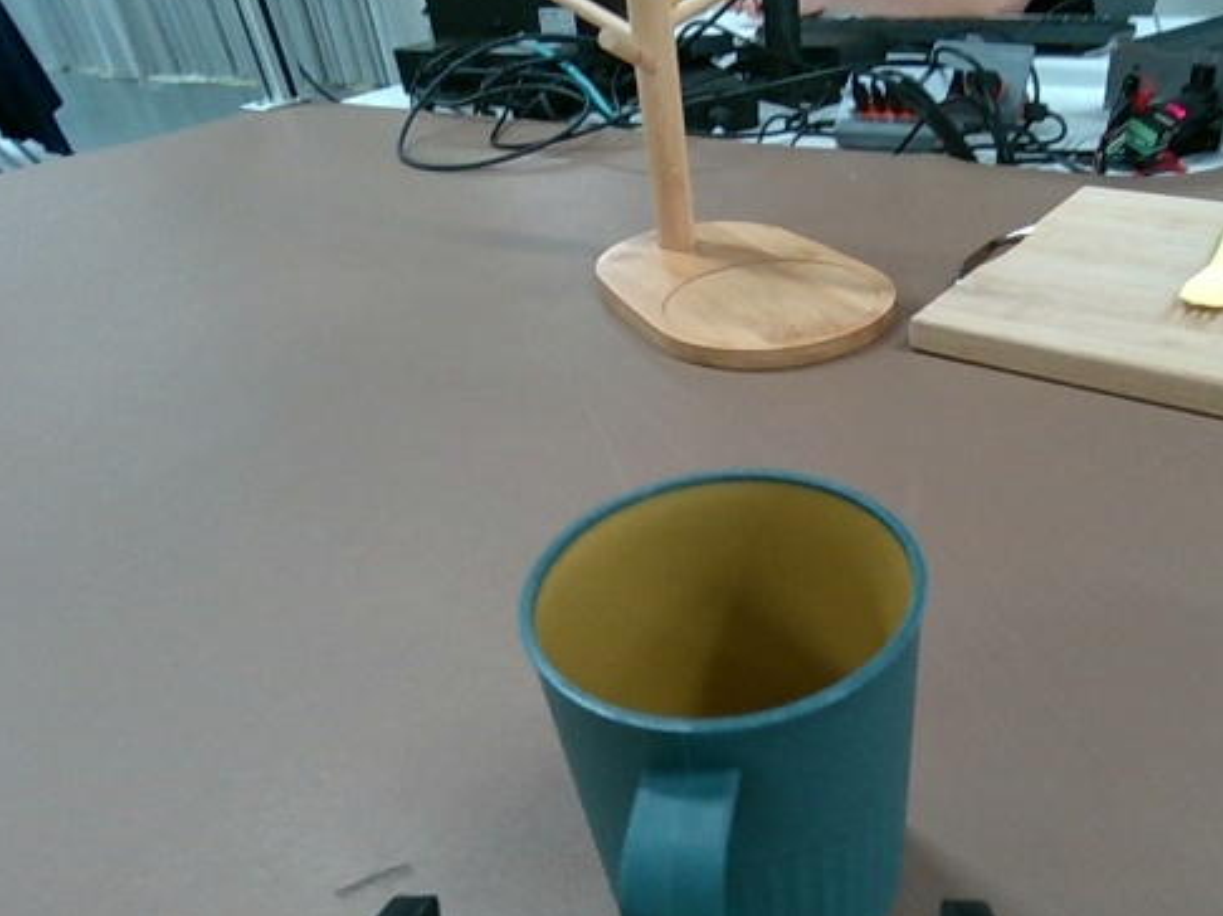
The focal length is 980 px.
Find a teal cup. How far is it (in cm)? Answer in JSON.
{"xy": [723, 625], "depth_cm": 25.6}
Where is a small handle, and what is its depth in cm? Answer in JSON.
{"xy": [678, 836], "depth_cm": 16.6}
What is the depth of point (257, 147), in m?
1.004
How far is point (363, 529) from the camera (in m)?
0.406
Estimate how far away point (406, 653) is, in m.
0.340
